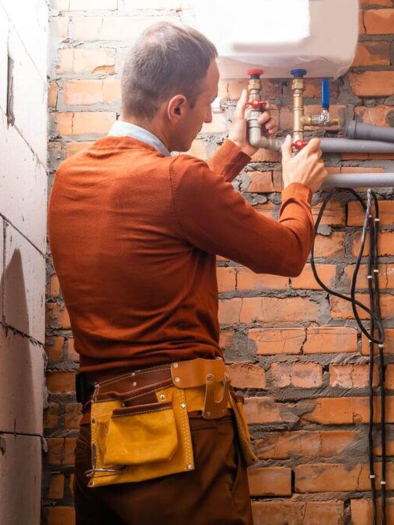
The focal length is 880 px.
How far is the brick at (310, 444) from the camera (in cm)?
228.1
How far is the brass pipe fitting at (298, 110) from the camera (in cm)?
230.5
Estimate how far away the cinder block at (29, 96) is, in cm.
215.6
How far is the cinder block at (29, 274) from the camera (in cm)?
206.6
